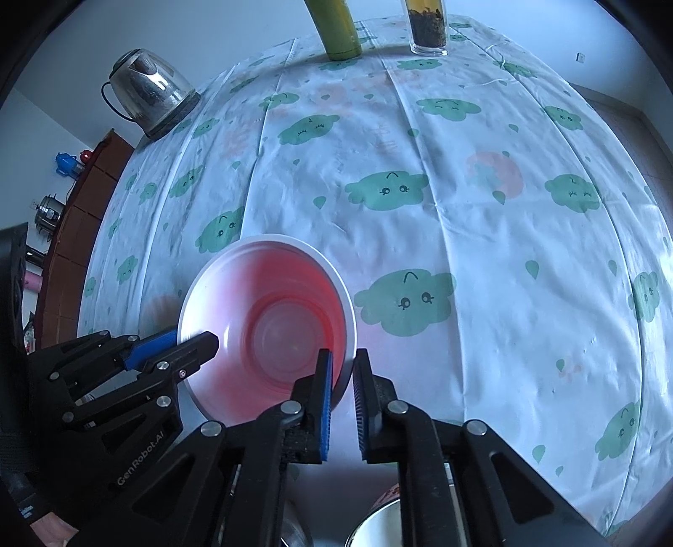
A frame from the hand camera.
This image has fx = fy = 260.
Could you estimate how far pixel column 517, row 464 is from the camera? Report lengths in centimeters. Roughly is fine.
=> Maybe 5 centimeters.
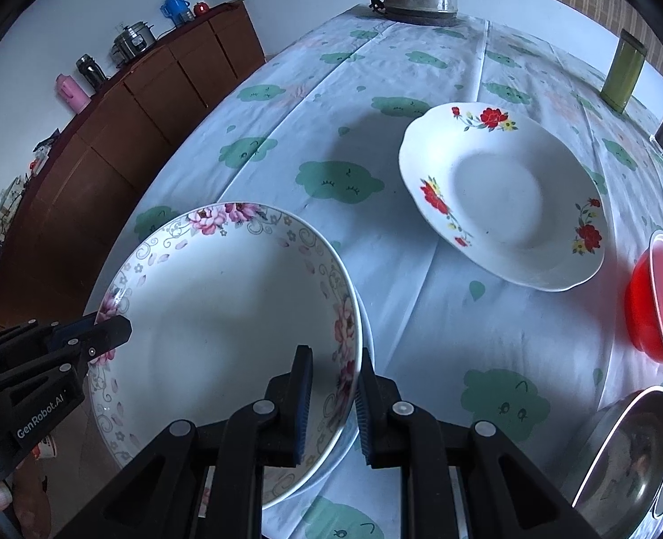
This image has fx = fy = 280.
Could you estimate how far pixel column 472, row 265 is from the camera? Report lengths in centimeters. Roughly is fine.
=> Maybe 17 centimeters.
